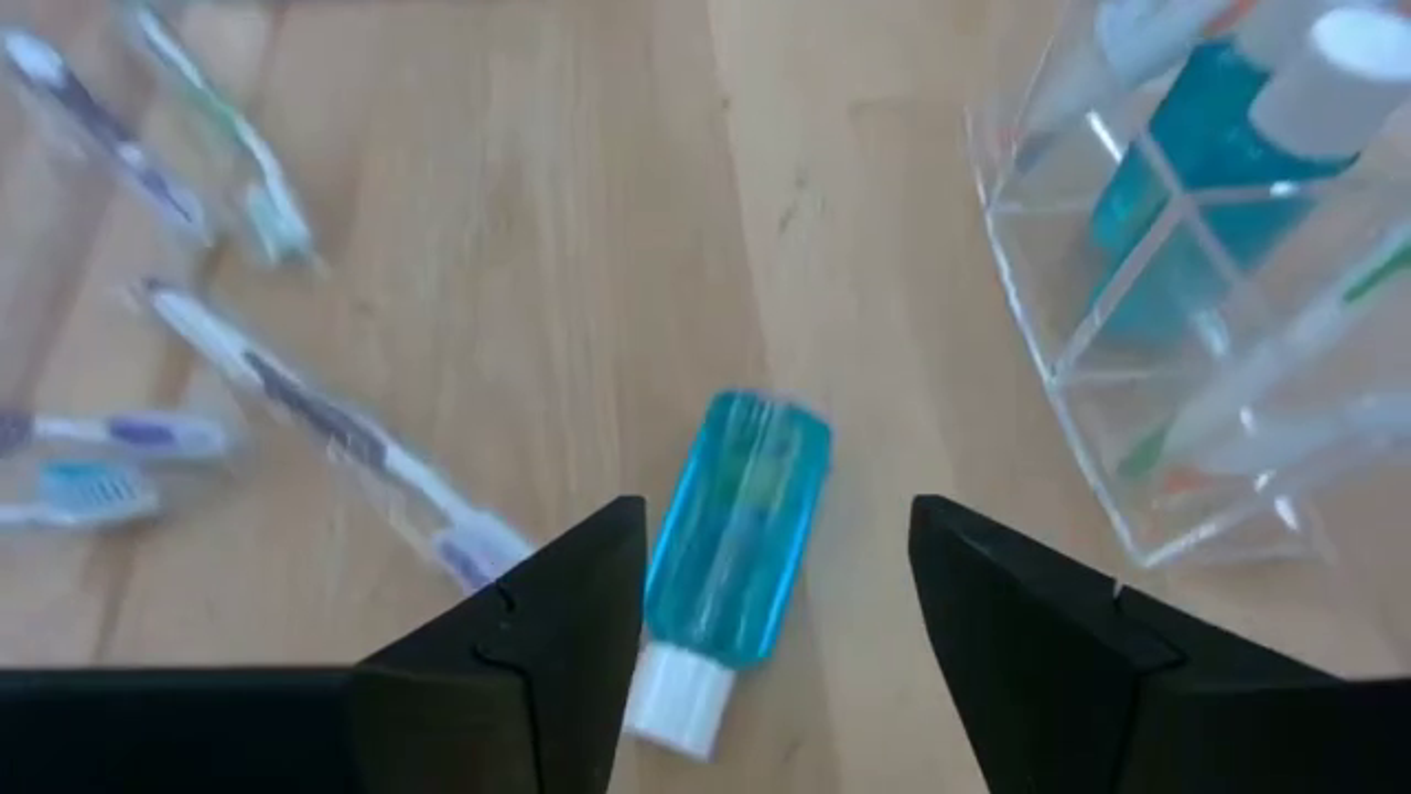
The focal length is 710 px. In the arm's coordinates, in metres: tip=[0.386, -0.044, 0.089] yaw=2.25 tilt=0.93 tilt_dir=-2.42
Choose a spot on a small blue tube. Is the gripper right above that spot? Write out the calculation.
Small blue tube: pixel (735, 537)
Where the gripper would land: (771, 637)
Offset right in the image ≈ -0.007 m
Offset up in the image ≈ 0.023 m
Image right, in the arm's axes = (cos(yaw), sin(yaw)) = (cos(2.25), sin(2.25)) = (-0.628, 0.778)
Image up, in the arm's axes = (-sin(yaw), cos(yaw)) = (-0.778, -0.628)
Move = offset right × image right + offset up × image up = -0.007 × (-0.628, 0.778) + 0.023 × (-0.778, -0.628) = (-0.013, -0.020) m
Target = tip + move = (0.386, -0.044) + (-0.013, -0.020) = (0.373, -0.064) m
Length of the move = √((-0.013)² + (-0.020)²) = 0.024 m
Lined up (within 0.02 m)? 0.024 ≥ 0.02, so no
